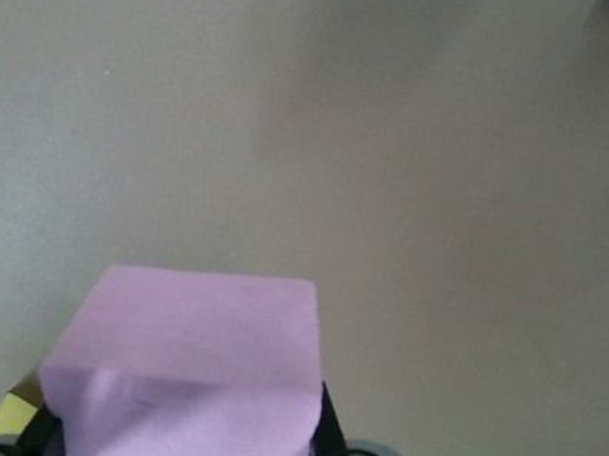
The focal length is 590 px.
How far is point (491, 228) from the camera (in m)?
0.41
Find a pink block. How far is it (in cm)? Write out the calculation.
Location: (182, 378)
Edges: (56, 413), (319, 413)
Apparent size = 319 - 56 = 263 px
Actual size ~ 6.0 cm
Distance from the camera = focal length * actual size / apparent size = 590 * 6.0 / 263 = 13.5 cm
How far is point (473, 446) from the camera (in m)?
0.47
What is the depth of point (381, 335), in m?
0.43
